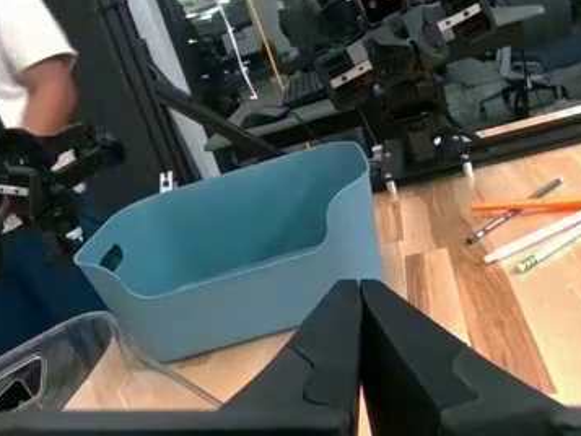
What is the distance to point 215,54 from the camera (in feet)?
12.660

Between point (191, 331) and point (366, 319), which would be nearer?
point (366, 319)

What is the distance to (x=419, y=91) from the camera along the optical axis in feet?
2.304

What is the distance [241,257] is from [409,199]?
235 mm

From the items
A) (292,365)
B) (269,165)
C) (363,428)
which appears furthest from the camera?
(269,165)

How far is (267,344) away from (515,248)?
9.74 inches

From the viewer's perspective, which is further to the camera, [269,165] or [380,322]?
[269,165]

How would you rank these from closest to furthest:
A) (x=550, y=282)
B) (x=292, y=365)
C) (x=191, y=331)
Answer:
(x=292, y=365), (x=550, y=282), (x=191, y=331)

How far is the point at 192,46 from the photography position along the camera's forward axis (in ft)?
12.663

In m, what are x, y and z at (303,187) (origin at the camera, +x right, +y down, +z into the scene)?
(0.016, -0.035, 0.608)

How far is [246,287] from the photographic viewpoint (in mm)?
453

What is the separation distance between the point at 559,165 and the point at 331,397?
682 mm

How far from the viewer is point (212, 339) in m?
0.480

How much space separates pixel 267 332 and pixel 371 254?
0.118m

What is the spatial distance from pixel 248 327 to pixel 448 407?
42.9 centimetres

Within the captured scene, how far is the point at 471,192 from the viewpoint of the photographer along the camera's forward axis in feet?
2.145

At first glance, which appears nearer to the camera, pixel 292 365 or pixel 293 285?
pixel 292 365

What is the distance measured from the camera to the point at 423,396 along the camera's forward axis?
0.063m

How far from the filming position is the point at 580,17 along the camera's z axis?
304.8 centimetres

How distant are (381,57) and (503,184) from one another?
0.754ft

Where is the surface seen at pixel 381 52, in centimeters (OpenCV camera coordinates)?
(9.6, -17.4, 54.9)

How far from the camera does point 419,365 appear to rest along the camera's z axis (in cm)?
6.8

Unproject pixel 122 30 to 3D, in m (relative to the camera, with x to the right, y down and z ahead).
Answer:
(-0.230, -0.259, 0.731)
